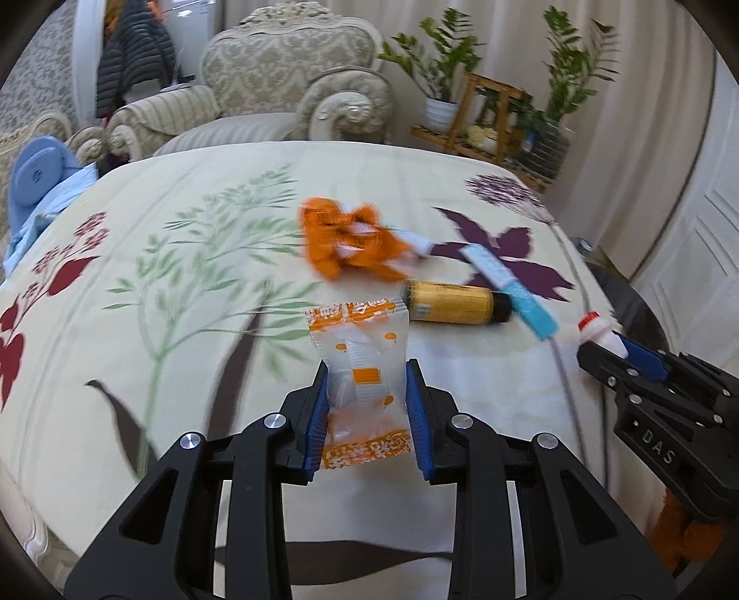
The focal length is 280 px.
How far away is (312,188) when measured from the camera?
27.7 cm

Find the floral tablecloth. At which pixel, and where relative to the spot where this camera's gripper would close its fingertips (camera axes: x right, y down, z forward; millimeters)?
[184,369], offset (-105, 6, 3)

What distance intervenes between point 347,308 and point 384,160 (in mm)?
287

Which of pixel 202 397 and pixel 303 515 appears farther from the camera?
pixel 202 397

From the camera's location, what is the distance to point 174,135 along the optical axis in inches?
36.74

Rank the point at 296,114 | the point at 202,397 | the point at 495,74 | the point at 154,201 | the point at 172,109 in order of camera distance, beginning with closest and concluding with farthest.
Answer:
the point at 202,397
the point at 154,201
the point at 296,114
the point at 172,109
the point at 495,74

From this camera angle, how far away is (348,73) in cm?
69.8

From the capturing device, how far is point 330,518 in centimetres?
9.5

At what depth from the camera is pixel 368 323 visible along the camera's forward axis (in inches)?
4.81

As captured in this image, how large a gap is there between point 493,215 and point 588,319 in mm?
163

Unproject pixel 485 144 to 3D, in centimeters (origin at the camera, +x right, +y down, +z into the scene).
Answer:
(40.3, -54.0, 83.8)

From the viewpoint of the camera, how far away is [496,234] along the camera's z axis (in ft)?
0.81

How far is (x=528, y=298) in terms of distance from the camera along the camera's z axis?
183 millimetres

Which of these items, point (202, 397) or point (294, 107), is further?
point (294, 107)

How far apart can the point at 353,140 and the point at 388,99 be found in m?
0.20

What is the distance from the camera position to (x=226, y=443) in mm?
69

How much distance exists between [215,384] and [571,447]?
0.665ft

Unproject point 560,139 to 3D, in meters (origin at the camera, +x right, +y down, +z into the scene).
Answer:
(0.618, -0.518, 0.668)

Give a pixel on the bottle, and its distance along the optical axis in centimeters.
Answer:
(600, 333), 13.2 centimeters
